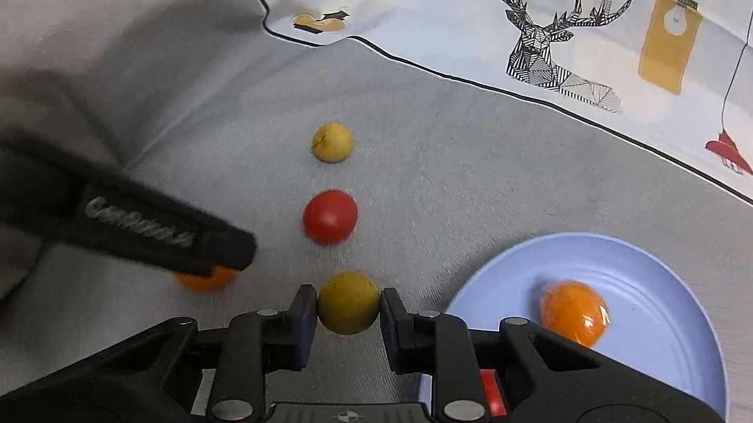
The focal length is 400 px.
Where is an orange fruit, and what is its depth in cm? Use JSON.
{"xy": [573, 310], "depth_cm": 17.6}
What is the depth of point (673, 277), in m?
0.183
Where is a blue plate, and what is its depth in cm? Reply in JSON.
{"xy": [658, 332], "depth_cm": 18.1}
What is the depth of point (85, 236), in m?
0.071
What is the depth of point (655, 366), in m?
0.169
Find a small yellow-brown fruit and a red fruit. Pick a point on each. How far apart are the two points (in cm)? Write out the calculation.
Small yellow-brown fruit: pixel (333, 141), depth ≈ 26.0 cm
Red fruit: pixel (330, 215), depth ≈ 22.2 cm
Gap in the image plane ≈ 4.8 cm
Depth gap = 26.0 − 22.2 = 3.8 cm
Distance = √(gap in the image plane² + depth gap²) = √(4.8² + 3.8²) = 6.1 cm
